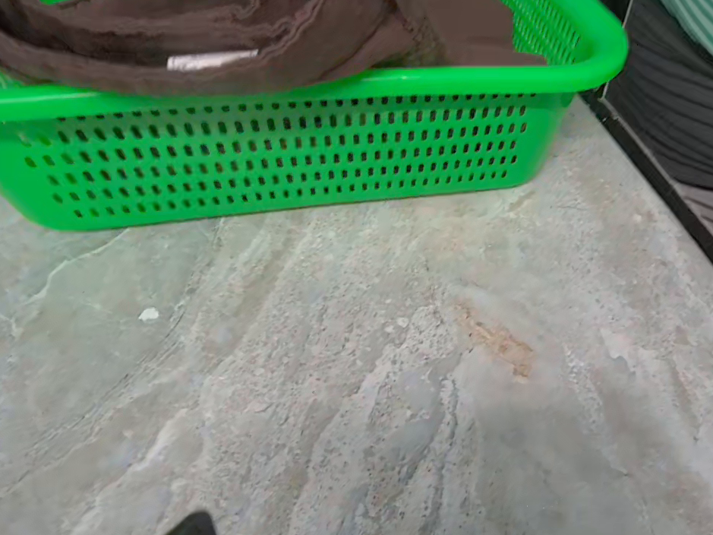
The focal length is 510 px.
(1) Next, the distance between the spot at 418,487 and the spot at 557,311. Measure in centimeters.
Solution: 11.4
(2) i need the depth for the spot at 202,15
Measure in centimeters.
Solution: 21.7
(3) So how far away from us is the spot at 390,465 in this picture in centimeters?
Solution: 21.7
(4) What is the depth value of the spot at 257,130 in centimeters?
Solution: 26.3
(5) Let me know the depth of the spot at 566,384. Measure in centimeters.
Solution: 23.3
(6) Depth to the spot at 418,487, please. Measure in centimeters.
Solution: 21.0
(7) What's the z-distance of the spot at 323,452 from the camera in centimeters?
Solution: 22.5
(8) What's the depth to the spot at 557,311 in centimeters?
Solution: 26.1
